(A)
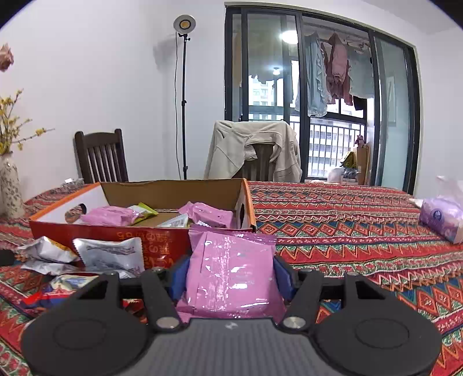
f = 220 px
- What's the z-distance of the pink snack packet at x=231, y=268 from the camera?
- 0.121 m
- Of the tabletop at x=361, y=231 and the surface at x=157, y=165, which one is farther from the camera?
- The surface at x=157, y=165
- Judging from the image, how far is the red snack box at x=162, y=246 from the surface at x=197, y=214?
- 0.117 m
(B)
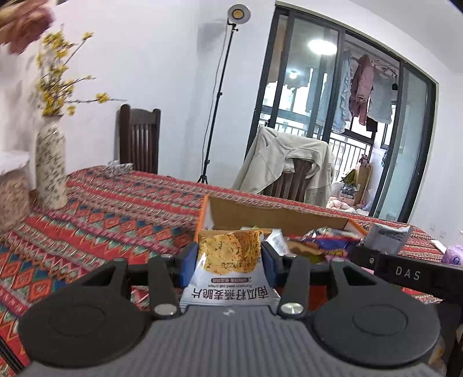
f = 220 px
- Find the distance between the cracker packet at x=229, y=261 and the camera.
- 0.131 m
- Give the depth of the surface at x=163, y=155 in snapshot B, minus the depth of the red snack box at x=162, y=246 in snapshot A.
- 1.217 m
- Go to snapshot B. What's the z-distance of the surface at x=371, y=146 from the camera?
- 3.487 m
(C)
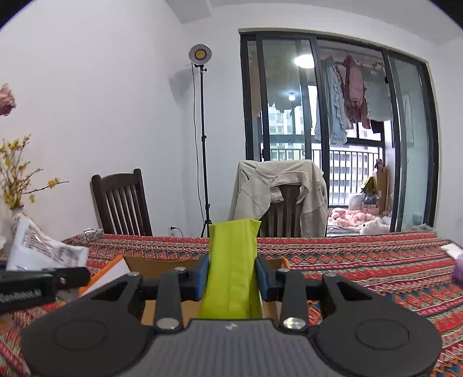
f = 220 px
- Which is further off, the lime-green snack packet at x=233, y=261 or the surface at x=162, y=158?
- The surface at x=162, y=158
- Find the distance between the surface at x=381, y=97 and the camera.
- 2.124 m
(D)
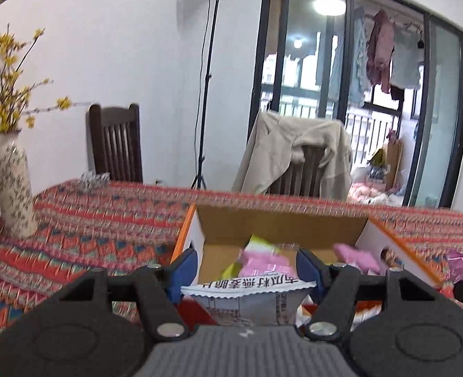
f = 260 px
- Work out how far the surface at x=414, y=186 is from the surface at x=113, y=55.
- 2.655 m
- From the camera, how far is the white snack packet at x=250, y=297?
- 0.115 m
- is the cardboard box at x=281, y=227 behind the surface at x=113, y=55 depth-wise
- No
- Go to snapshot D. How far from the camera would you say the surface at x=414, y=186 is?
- 2.132 m
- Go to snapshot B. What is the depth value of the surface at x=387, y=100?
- 2.317 m
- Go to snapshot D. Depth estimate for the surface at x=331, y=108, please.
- 2.021 m
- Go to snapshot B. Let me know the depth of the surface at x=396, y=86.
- 2.165 m
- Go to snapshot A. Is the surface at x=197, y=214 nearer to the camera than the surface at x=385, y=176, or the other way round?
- The surface at x=197, y=214
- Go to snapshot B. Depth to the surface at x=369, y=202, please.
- 2.989 m
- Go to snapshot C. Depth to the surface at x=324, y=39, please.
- 1.587 m
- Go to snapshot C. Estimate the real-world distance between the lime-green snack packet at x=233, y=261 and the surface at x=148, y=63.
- 1.618 m
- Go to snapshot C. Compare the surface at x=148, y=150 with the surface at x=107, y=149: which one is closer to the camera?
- The surface at x=107, y=149
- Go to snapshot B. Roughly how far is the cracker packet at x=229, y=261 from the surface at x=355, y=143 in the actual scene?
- 4.277 m
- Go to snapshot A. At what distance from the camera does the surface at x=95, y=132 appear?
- 0.918 m
